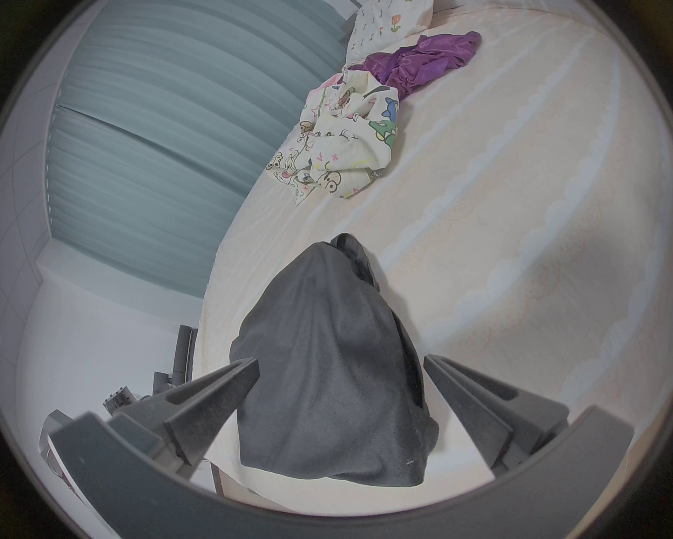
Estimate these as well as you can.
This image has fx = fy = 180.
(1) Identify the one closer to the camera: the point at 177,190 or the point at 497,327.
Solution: point at 497,327
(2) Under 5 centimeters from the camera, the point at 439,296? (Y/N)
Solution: N
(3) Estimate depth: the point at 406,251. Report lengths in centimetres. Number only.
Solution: 14.7
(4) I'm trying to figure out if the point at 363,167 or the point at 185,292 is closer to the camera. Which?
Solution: point at 363,167
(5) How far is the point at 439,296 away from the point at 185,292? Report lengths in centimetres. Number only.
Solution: 284.0
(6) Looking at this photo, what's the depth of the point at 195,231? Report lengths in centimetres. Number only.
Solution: 152.8
